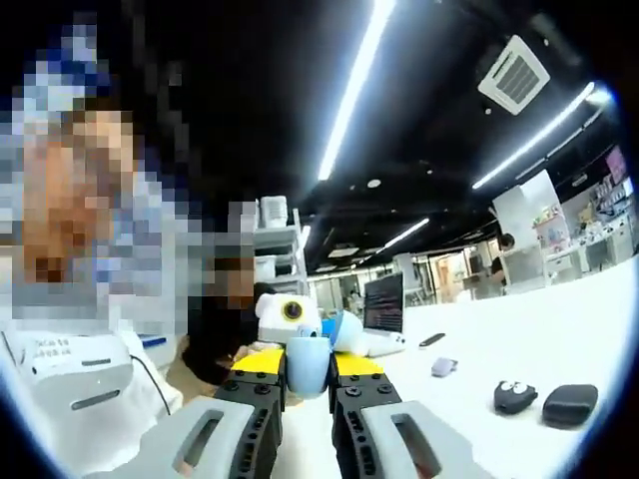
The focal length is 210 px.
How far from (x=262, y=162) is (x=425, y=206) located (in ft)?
11.413

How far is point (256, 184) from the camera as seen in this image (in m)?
2.992

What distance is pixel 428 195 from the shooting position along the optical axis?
3.616 meters

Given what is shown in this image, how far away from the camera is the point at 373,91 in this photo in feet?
5.177

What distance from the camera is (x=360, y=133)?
2.194 m

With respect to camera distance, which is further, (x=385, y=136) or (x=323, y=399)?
(x=385, y=136)

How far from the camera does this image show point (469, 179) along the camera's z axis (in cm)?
299.7

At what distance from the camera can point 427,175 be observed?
298.9cm

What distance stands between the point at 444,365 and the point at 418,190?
3.834 m

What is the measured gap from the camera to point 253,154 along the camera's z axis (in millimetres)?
2401

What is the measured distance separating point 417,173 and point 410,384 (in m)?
3.441

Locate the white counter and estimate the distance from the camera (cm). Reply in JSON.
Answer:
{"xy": [469, 339], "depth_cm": 44.4}

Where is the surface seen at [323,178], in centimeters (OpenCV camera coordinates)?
(18.6, -105.3, 283.5)

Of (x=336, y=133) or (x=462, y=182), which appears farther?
(x=462, y=182)

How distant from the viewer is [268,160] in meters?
2.551

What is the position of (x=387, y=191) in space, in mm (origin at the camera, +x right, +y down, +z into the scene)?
(1378, -1106, 3480)

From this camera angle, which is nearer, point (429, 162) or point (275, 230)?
point (275, 230)

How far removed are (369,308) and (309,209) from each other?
317.9 cm
